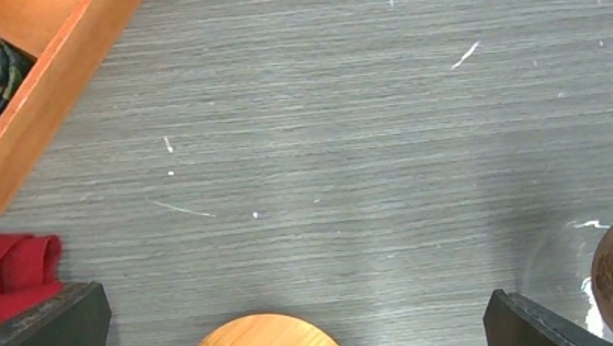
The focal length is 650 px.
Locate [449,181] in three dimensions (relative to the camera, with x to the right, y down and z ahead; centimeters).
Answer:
(8.4, 0.5, 38.3)

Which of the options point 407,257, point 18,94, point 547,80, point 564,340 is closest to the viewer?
point 564,340

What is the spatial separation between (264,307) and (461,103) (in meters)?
0.169

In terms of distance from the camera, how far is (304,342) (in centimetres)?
33.8

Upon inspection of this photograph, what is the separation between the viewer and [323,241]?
1.231 feet

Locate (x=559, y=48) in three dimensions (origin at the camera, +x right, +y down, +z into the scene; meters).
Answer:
(0.154, -0.075, 0.403)

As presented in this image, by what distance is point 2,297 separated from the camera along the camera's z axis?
338 millimetres

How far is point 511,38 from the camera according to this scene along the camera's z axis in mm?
405

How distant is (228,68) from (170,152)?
6.2 centimetres

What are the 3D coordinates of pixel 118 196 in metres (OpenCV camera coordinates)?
(-0.111, 0.014, 0.382)

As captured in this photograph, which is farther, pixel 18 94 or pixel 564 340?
pixel 18 94

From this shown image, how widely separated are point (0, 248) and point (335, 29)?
0.232 metres

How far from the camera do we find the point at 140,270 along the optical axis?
372 millimetres

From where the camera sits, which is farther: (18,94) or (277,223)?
(277,223)

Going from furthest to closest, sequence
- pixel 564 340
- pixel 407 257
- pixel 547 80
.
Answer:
pixel 547 80 > pixel 407 257 > pixel 564 340

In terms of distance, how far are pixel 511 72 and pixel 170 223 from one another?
22.3 cm

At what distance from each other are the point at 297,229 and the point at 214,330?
3.01 inches

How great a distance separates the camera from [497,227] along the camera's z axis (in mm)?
377

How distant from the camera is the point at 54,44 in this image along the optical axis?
0.352 metres

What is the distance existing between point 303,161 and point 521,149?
0.424ft

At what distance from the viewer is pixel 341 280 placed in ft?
1.212

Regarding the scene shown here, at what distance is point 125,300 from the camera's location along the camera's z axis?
1.206ft

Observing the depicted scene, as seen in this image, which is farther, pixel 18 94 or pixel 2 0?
pixel 2 0
